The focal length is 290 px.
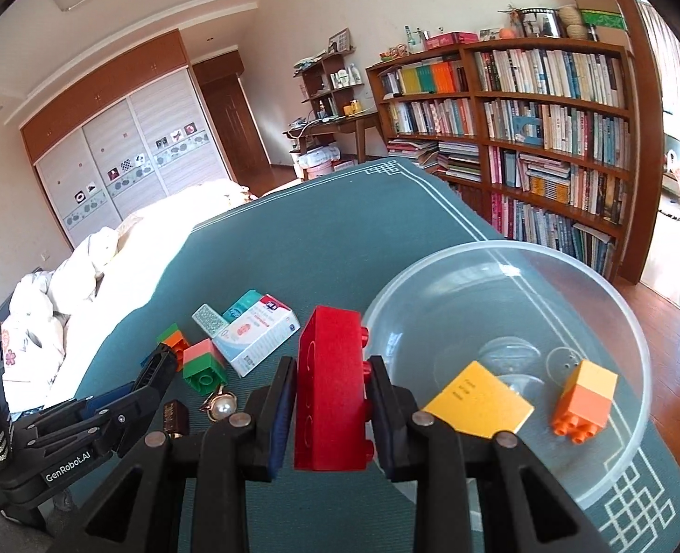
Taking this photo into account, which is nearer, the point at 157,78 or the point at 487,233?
the point at 487,233

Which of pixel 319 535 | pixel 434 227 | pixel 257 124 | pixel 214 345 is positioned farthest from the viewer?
pixel 257 124

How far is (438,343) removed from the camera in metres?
0.210

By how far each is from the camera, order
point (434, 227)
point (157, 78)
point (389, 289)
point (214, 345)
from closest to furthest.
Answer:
point (389, 289) → point (214, 345) → point (434, 227) → point (157, 78)

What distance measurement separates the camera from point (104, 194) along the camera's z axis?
2456mm

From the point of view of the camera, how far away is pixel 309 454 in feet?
0.266

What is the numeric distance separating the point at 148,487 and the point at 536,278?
284 millimetres

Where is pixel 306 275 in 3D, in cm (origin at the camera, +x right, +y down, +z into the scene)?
(-3.8, -0.1, 33.2)

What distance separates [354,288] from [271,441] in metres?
0.226

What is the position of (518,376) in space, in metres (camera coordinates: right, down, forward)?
(0.126, 0.068, 0.165)

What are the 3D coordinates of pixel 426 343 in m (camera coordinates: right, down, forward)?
(0.068, 0.051, 0.212)

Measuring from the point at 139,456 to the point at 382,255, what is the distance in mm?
299

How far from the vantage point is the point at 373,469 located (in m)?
0.149

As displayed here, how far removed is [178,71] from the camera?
7.619 feet

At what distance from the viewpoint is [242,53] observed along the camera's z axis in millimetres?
3504

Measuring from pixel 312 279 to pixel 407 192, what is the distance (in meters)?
0.231

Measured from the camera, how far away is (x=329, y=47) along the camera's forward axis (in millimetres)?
1818

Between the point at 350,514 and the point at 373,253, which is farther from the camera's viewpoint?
the point at 373,253

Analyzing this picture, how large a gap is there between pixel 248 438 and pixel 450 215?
1.177 ft

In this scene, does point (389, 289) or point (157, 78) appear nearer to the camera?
point (389, 289)

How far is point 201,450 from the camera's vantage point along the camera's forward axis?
59mm

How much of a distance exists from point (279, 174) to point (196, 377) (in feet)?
14.404

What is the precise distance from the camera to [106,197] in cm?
247.7
